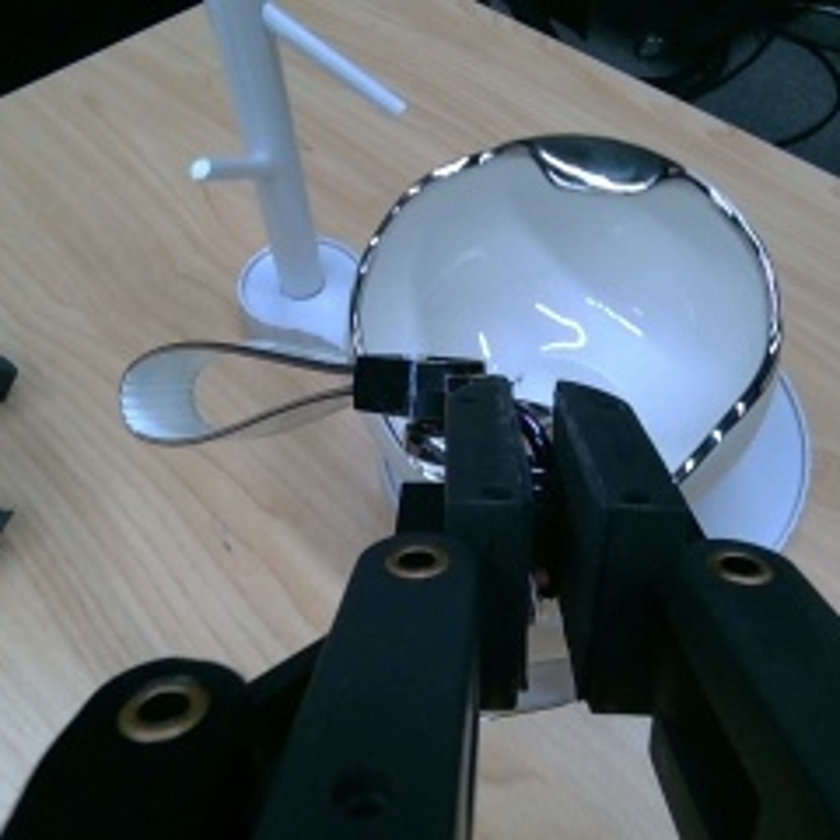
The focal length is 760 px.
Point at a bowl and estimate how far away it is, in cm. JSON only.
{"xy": [565, 264], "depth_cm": 28.6}
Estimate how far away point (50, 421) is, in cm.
32.1
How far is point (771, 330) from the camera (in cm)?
22.1
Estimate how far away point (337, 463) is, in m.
0.31
